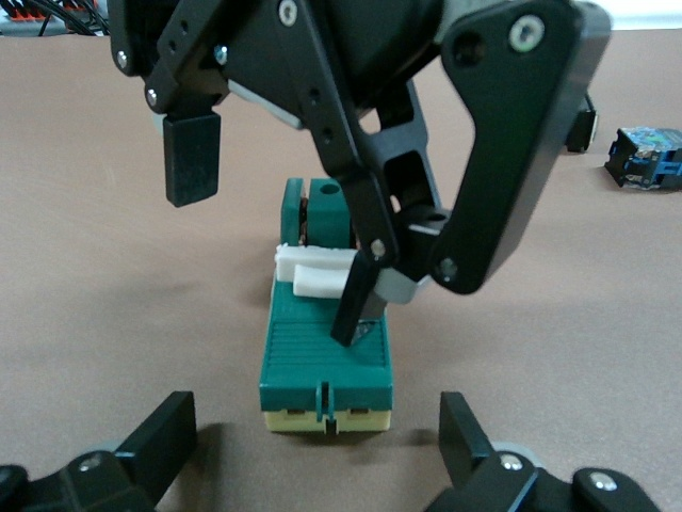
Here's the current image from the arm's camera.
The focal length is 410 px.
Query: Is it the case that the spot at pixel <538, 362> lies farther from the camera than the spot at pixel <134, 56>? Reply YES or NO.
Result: YES.
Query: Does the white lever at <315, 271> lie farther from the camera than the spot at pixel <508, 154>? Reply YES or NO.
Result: YES.
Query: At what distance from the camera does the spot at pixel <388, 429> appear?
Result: 14.8 cm.
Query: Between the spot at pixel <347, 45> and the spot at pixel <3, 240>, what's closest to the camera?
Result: The spot at pixel <347, 45>.
